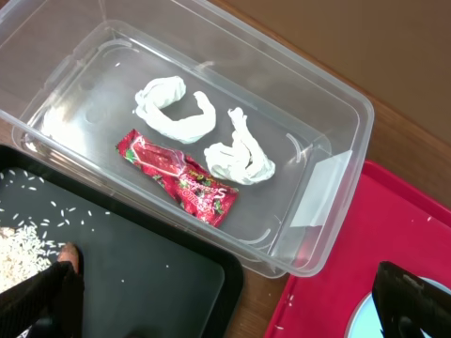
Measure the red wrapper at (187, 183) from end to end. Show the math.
Real size: about 13.5 cm
Opposite edges: (123, 138), (227, 211)
Apparent size = sqrt((227 - 123)^2 + (211 - 138)^2) = 127 px
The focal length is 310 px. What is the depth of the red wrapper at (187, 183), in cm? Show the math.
Distance = focal length * real size / apparent size = 310 * 13.5 / 127 = 33.0 cm
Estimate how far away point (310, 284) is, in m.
0.337
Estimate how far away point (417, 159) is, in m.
0.424
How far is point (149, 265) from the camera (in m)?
0.306
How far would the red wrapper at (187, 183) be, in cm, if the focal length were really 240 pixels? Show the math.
Distance = focal length * real size / apparent size = 240 * 13.5 / 127 = 25.5 cm
